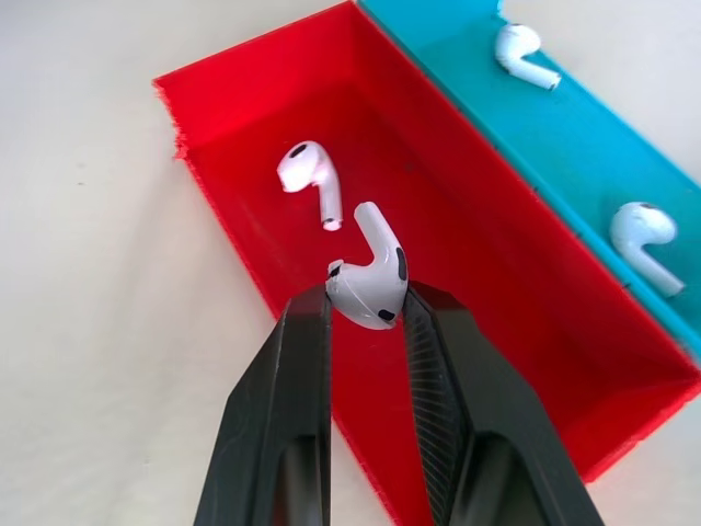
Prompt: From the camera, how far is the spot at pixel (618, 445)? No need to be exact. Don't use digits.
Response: fifteen centimetres

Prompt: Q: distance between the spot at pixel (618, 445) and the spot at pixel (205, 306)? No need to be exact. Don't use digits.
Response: nineteen centimetres

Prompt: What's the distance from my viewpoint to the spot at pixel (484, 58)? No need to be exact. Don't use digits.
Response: thirty-one centimetres

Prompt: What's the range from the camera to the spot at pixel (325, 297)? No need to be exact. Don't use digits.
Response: nine centimetres

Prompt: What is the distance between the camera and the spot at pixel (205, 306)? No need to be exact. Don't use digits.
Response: twenty-three centimetres

